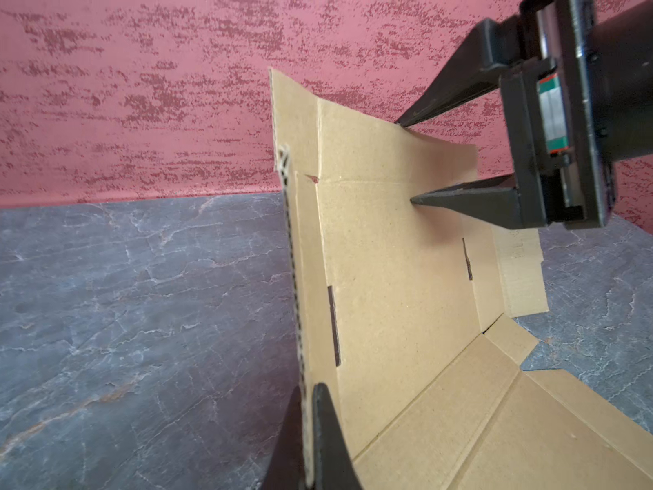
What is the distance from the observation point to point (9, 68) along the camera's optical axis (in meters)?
0.265

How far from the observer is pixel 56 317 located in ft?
0.750

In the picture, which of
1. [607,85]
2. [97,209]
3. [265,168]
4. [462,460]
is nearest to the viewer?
[607,85]

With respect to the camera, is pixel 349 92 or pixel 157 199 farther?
pixel 349 92

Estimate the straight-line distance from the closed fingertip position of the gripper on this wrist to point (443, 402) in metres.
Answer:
0.122

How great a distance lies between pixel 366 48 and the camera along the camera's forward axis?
0.367 m

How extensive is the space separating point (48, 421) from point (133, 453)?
0.065 m

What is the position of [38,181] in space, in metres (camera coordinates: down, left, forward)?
(-0.078, 0.378, 0.336)

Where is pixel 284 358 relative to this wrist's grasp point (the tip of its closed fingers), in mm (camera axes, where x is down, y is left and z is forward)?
(40, 30, 141)

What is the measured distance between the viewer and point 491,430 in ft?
0.616

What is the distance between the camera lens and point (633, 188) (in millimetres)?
546

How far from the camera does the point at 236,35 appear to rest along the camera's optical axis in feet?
1.019

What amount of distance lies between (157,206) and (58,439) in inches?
10.09

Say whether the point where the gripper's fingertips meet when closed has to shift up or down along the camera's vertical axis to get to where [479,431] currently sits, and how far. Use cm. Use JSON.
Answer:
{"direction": "down", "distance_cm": 5.9}

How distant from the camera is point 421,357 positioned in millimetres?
176

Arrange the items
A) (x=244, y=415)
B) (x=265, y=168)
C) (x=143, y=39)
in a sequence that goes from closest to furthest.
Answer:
(x=244, y=415) → (x=143, y=39) → (x=265, y=168)

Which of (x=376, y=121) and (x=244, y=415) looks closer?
(x=376, y=121)

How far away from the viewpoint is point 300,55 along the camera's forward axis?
13.60 inches

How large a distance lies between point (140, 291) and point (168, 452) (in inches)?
5.65

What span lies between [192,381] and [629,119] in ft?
0.924

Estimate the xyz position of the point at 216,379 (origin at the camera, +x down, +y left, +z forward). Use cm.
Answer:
(9.9, 8.8, 21.3)

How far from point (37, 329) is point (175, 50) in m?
0.295

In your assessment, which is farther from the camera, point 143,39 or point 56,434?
point 143,39

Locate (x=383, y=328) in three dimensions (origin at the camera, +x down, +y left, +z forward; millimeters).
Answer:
(42, -30, 152)

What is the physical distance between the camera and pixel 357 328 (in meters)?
0.135

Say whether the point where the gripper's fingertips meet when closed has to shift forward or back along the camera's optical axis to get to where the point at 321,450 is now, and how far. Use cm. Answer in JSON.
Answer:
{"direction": "back", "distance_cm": 2.8}

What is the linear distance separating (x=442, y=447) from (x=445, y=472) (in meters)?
0.011
